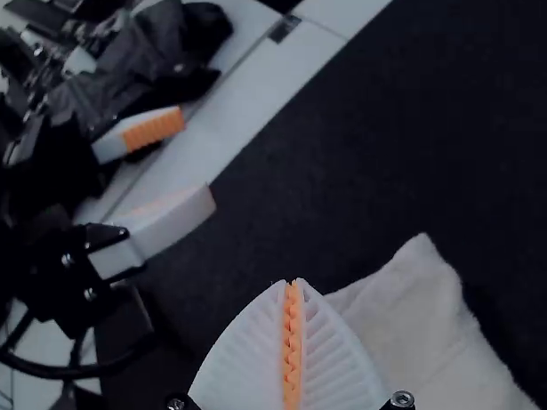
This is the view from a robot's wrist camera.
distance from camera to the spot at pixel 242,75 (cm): 63.7
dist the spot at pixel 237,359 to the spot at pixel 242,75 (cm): 56.6
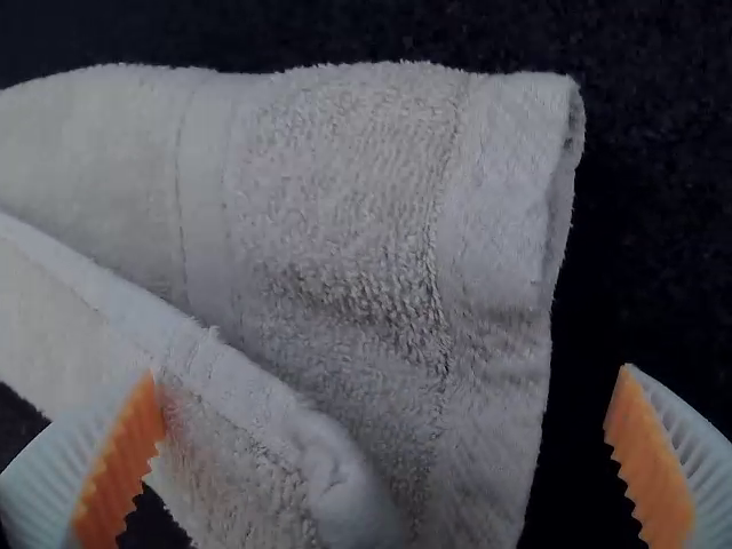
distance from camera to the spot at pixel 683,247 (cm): 10.7
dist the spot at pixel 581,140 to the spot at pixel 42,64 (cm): 20.8
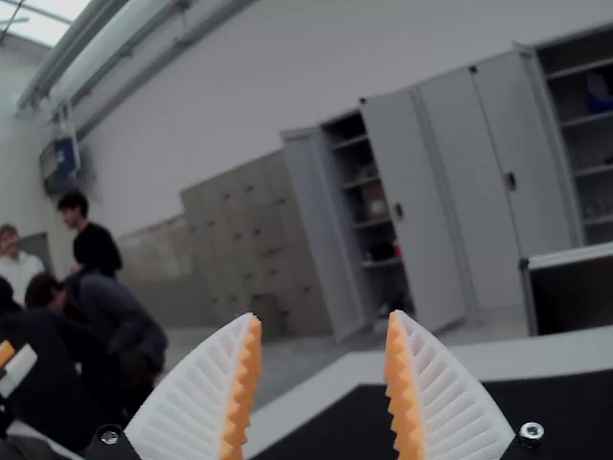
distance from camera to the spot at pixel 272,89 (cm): 478.7
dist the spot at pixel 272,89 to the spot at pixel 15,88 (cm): 461.1
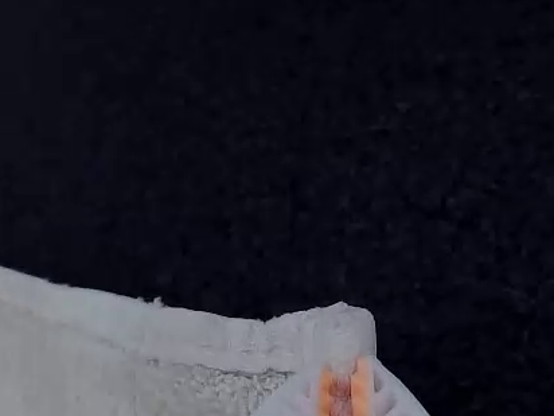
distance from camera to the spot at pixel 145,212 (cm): 20.9
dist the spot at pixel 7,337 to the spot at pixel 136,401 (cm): 5.5
